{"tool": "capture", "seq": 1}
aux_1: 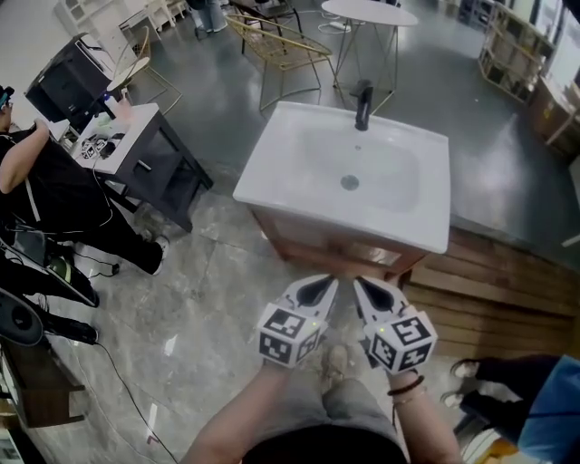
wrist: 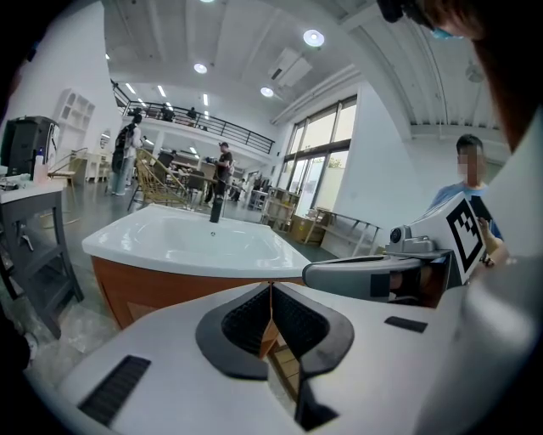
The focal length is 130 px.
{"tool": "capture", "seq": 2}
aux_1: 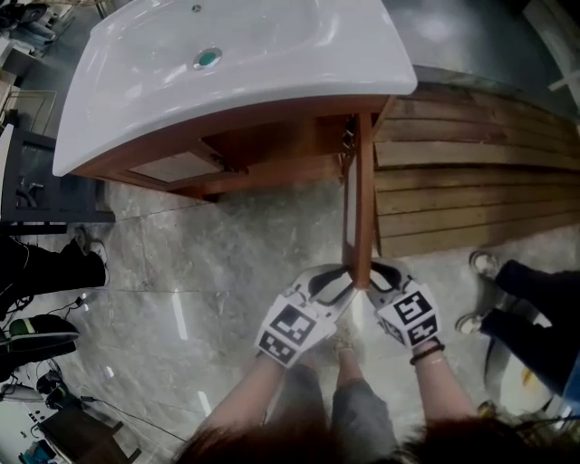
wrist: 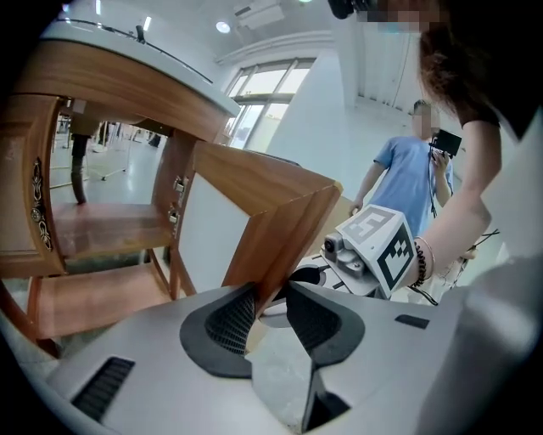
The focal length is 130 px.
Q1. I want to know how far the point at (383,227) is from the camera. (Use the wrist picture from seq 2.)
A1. Approximately 10 centimetres.

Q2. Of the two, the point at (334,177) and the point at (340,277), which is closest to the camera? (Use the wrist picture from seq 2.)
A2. The point at (340,277).

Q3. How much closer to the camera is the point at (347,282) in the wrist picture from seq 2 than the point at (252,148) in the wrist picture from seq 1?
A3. 562 centimetres.

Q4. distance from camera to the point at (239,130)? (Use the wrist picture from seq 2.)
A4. Approximately 339 centimetres.

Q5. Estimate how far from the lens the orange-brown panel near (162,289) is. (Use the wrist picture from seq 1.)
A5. Approximately 21 centimetres.

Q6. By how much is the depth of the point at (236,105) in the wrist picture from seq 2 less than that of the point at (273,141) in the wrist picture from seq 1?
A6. 590 centimetres.

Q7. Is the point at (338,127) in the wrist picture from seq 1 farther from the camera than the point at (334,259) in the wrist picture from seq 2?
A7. Yep.

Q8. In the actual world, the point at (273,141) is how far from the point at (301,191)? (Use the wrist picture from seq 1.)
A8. Approximately 374 centimetres.

